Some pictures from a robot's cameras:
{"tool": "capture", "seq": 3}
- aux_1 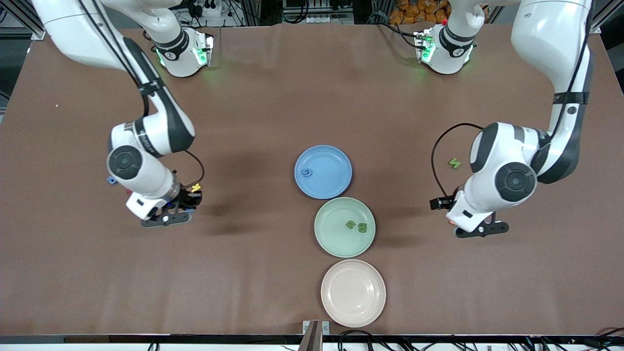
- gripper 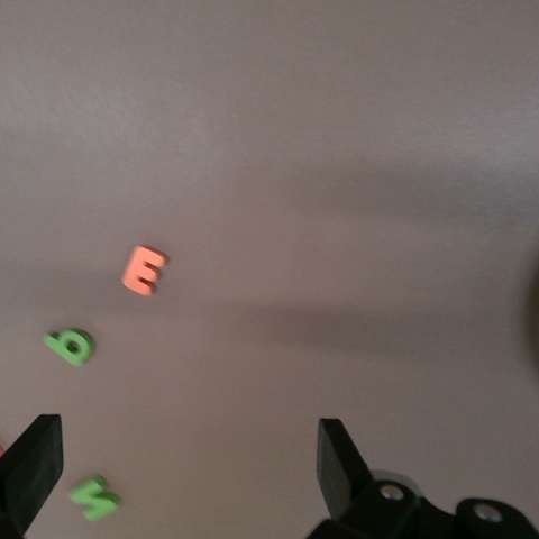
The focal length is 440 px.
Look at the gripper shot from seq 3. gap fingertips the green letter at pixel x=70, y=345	19.0 centimetres
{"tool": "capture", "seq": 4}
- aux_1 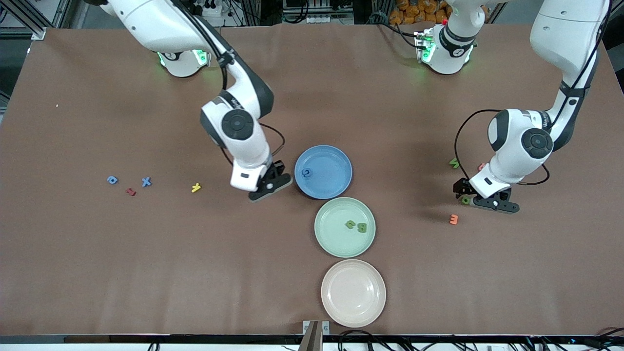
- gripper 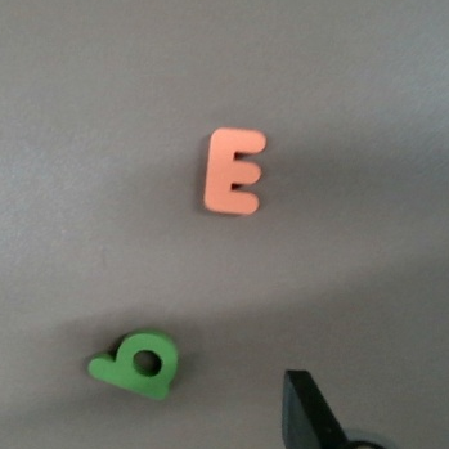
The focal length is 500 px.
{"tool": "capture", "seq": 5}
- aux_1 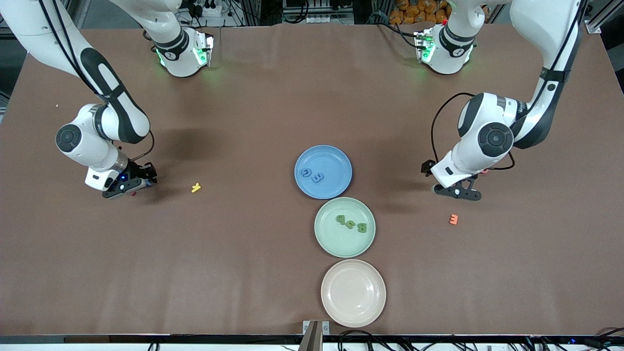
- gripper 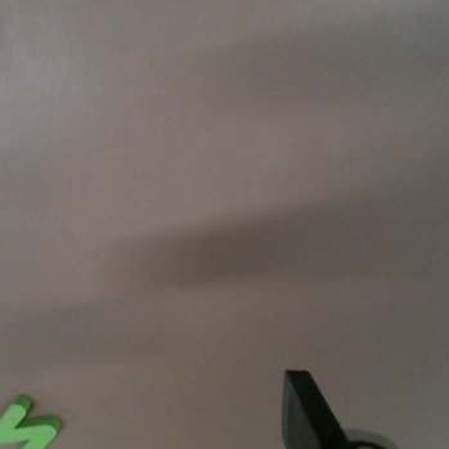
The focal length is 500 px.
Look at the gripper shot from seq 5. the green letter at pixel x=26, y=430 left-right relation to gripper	Left
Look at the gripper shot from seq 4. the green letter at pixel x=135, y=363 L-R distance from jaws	Left by 0.3 centimetres
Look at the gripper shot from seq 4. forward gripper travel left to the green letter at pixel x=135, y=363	3.5 centimetres
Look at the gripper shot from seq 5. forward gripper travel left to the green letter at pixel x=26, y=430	10.4 centimetres
